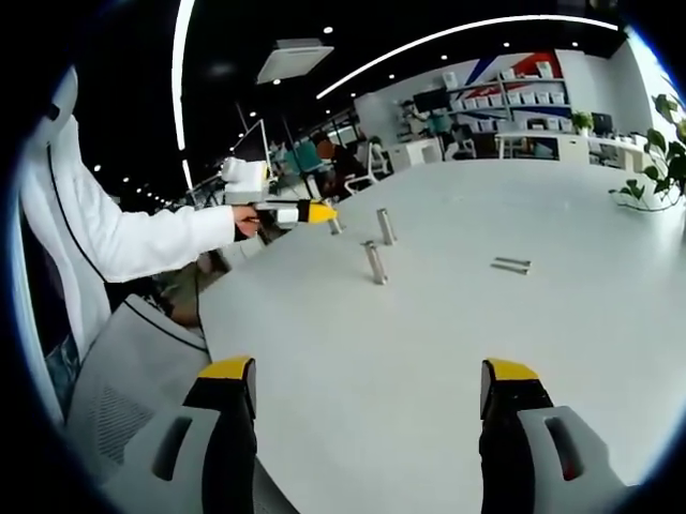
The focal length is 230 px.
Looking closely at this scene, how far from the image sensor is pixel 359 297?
0.308 meters

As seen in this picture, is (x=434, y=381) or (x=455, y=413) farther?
(x=434, y=381)

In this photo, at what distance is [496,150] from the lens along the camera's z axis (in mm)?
3698

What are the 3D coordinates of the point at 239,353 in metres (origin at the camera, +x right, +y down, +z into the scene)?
(-0.167, 0.132, 0.272)

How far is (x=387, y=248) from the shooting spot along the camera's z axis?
40.2 centimetres

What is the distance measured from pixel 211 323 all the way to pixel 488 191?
2.355 feet

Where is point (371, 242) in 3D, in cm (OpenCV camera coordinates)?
(1.8, -2.4, 29.2)

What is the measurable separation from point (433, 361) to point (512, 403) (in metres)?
0.134

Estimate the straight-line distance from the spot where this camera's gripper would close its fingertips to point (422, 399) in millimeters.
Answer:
78

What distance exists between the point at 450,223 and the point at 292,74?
12.106ft

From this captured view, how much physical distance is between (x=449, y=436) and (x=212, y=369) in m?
0.161

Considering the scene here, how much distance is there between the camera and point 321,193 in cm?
240.4

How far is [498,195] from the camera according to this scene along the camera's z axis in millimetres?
460

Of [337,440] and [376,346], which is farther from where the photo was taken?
[376,346]

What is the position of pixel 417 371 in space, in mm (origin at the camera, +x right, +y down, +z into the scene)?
(54, 99, 183)

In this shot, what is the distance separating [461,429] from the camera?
0.120m

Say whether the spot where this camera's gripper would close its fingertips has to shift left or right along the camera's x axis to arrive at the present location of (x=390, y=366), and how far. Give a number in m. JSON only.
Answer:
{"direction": "right", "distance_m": 0.028}

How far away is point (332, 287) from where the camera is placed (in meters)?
0.350

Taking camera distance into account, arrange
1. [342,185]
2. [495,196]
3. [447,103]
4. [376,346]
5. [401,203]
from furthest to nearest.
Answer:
[447,103], [342,185], [401,203], [495,196], [376,346]

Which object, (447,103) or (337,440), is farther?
(447,103)

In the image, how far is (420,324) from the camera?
0.755 ft

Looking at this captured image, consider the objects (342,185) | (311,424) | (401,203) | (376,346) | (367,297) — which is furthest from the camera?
(342,185)

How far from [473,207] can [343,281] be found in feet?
1.080

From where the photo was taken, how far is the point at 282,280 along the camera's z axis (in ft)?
1.408

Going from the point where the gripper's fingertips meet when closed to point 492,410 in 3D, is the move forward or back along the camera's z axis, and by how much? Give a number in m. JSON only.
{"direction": "back", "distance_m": 0.061}

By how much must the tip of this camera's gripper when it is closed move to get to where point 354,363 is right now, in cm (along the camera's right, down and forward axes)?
(-0.7, 4.2, 8.7)

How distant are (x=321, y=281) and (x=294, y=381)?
19.4 cm
